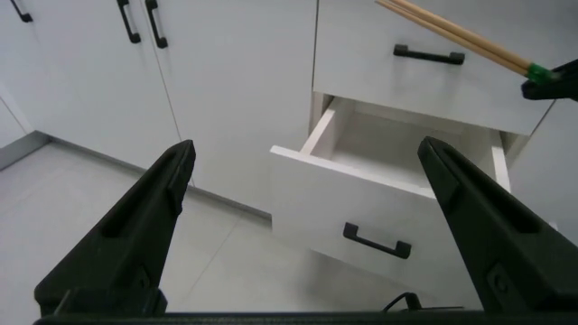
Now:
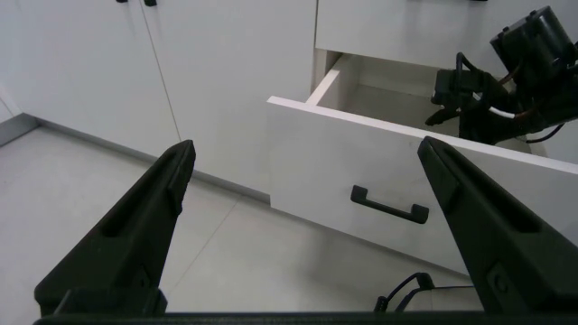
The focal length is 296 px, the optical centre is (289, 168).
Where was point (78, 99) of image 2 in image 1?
[89, 121]
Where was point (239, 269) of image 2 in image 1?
[242, 284]
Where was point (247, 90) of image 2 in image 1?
[250, 123]
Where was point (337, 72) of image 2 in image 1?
[332, 112]
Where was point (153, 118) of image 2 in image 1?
[161, 142]
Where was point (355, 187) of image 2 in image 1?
[347, 224]
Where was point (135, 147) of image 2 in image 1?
[143, 166]
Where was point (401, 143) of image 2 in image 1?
[388, 193]
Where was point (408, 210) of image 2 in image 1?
[393, 247]
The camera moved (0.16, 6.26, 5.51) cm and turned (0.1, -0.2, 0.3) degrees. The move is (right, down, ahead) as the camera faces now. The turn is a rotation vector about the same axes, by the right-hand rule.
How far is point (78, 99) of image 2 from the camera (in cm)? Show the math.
Same point in image 1: (89, 121)
Lens distortion: small
Without the rotation = (89, 121) rotated by (-0.1, 0.2, -0.3) degrees = (90, 123)
Shift in y = 123 − 99 = 24 px
Pixels from centre = 123 − 168 = -45 px
Depth = (focal length × move down − pixels from centre × move ahead) ÷ shift = (296 × 6.26 − (-45) × 5.51) ÷ 24 = (1852.96 − (-247.95)) ÷ 24 = 2100.91 ÷ 24 = 87.5 cm
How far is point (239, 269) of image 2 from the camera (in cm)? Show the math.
Same point in image 1: (242, 284)
Lens distortion: small
Without the rotation = (242, 284) rotated by (-0.1, 0.2, -0.3) degrees = (244, 285)
Shift in y = 285 − 269 = 16 px
Pixels from centre = 285 − 168 = 117 px
Depth = (focal length × move down − pixels from centre × move ahead) ÷ shift = (296 × 6.26 − 117 × 5.51) ÷ 16 = (1852.96 − 644.67) ÷ 16 = 1208.29 ÷ 16 = 75.5 cm
